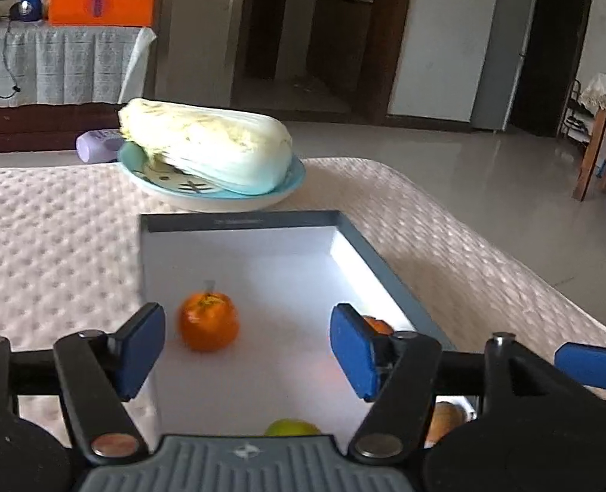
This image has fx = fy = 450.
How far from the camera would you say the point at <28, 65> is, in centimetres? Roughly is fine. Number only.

132

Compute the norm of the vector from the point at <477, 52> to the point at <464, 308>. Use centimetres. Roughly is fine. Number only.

299

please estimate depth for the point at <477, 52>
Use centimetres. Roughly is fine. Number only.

278

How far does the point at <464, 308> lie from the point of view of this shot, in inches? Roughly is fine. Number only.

15

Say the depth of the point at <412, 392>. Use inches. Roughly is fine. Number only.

3

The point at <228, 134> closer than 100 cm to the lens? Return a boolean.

True

